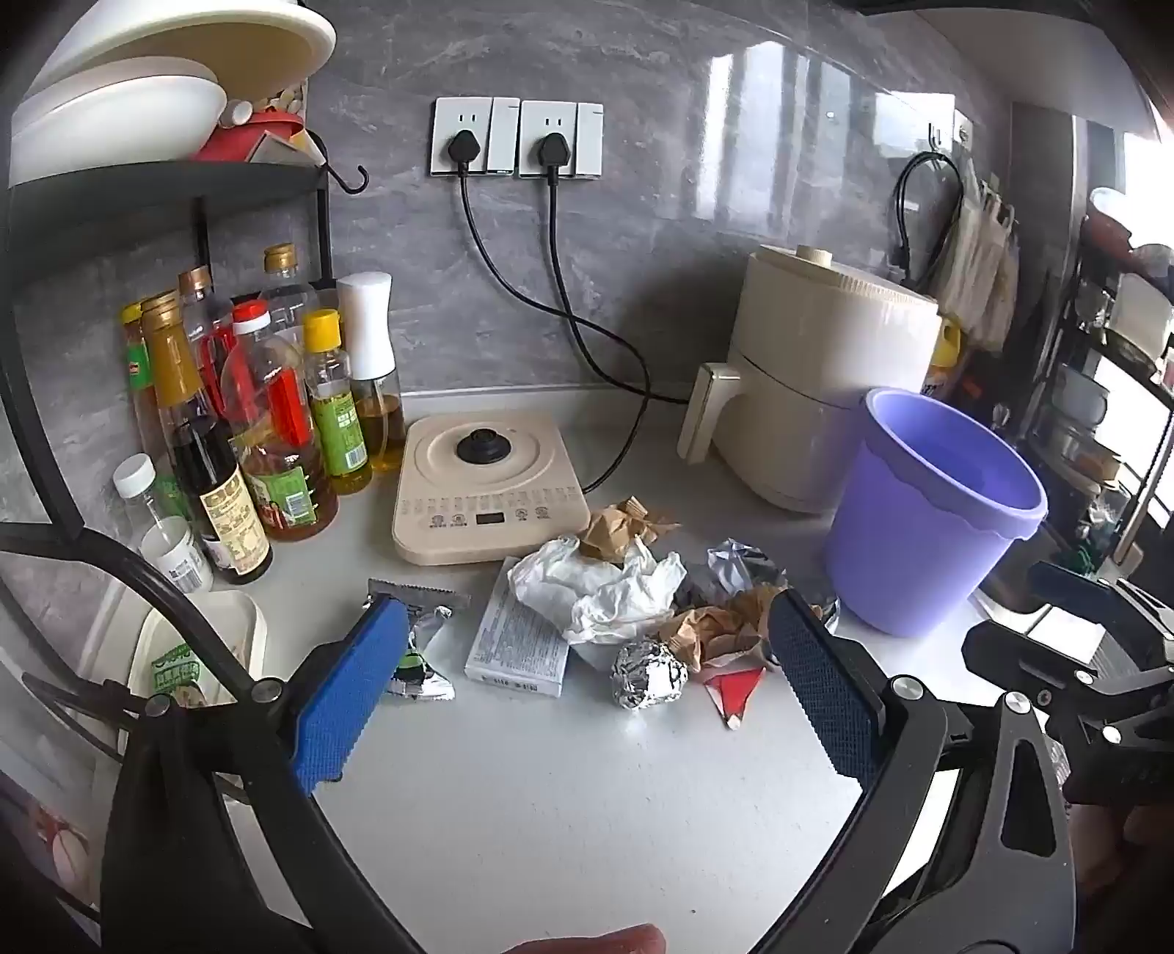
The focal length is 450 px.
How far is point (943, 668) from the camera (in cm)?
28.1
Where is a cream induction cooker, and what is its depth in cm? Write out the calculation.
Location: (486, 485)
Opposite edges: (397, 493), (576, 478)
Size in pixels = sqrt((576 - 397)^2 + (493 - 478)^2) = 180 px
True size ≈ 17.0 cm
Distance from the camera = focal length * true size / size in pixels = 450 * 17.0 / 180 = 42.5 cm
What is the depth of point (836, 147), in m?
0.42
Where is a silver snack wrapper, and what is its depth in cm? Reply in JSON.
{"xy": [646, 674], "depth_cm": 25.3}
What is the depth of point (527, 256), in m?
0.45
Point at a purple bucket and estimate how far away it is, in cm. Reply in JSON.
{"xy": [939, 498], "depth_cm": 23.2}
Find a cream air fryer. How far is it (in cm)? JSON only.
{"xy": [825, 332], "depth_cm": 34.6}
